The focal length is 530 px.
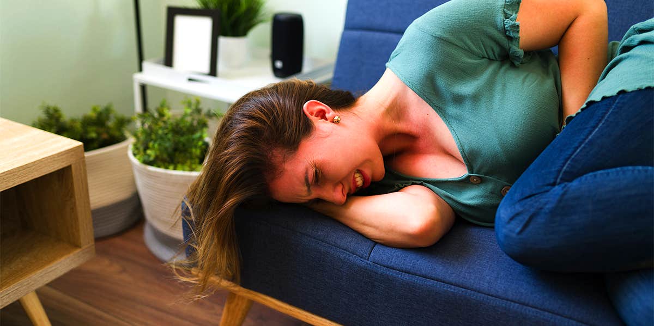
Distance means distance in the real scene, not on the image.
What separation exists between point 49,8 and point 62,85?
281mm

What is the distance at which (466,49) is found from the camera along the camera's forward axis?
44.1 inches

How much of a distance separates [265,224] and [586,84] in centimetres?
72

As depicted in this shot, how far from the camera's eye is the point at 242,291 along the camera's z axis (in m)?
1.17

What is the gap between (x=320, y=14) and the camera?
2.03 m

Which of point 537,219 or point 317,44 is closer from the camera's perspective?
point 537,219

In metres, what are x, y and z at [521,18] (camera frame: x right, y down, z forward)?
(0.41, -0.30, 1.10)

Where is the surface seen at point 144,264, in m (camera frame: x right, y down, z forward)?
(-0.58, 0.32, 1.67)

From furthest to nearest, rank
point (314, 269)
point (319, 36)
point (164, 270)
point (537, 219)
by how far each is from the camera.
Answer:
point (319, 36) → point (164, 270) → point (314, 269) → point (537, 219)

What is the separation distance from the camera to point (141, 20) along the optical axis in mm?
2264

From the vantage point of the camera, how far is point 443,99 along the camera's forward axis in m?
1.11

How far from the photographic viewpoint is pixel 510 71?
1.12 m

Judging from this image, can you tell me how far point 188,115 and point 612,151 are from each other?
1.22 meters

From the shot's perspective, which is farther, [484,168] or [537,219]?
[484,168]

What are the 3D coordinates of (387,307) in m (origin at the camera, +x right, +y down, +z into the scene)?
(0.11, 0.27, 0.98)

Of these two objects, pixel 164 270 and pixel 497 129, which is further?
pixel 164 270

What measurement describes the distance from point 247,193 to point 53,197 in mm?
537

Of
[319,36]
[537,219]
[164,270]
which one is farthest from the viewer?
[319,36]

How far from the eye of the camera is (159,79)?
1.86 meters

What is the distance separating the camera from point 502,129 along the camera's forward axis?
1041 mm

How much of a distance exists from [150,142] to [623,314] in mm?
1304

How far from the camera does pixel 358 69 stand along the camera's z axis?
60.6 inches

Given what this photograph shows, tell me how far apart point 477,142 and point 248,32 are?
124cm
